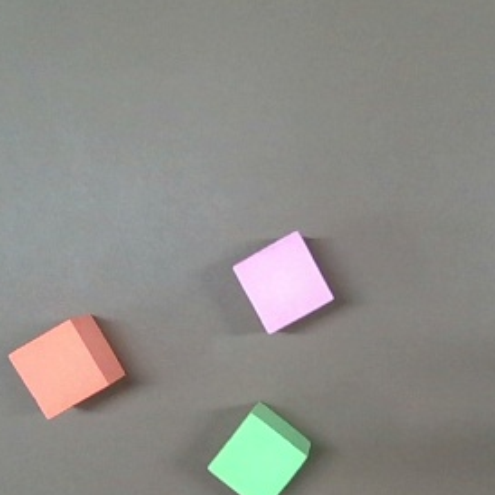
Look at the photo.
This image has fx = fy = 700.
If the pink block near (x=282, y=280) is towed to the right on screen, is it being pulled toward the orange block near (x=65, y=365)?

no

Which direction, left or right as seen in the image, should the orange block near (x=65, y=365) be nudged to get it closer to the green block near (x=262, y=456)?

right

Tearing strips off a print of this image starting at its top, which of the green block near (x=262, y=456) or the orange block near (x=65, y=365) is torn away first?

the orange block

